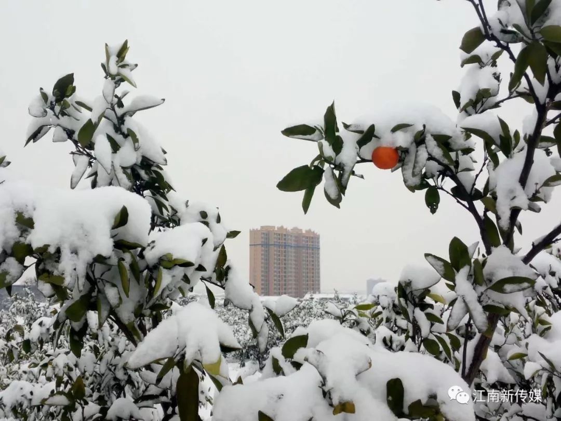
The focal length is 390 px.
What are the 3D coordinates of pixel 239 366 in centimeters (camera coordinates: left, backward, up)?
(103, -978, -395)

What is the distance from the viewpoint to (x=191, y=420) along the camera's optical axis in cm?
60

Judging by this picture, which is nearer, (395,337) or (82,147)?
(82,147)

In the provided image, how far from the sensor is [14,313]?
5.70 metres

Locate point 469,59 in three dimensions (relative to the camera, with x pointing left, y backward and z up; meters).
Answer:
(-0.48, -0.98, 0.38)

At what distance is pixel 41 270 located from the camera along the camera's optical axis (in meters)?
0.70

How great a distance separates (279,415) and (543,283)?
139cm

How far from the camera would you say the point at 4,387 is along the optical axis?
3.37 metres

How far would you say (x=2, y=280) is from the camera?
654mm

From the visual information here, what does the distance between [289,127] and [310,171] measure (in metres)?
0.10

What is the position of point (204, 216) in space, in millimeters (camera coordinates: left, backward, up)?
(209, -1071, -18)

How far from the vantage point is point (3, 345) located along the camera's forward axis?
133 inches

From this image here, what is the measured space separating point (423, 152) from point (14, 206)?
2.50 ft

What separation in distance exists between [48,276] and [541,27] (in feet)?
3.23

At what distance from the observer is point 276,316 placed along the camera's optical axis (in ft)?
3.51

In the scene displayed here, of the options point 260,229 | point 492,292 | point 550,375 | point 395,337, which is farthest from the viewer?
point 260,229

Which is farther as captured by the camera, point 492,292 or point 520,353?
point 520,353

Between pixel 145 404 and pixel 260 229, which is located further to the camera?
pixel 260 229

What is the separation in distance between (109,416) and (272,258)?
1987cm

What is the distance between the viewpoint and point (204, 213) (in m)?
1.08

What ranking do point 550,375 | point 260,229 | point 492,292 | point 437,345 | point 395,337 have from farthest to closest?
point 260,229, point 395,337, point 550,375, point 437,345, point 492,292

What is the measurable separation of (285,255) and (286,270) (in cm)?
77

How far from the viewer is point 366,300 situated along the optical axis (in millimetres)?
1982
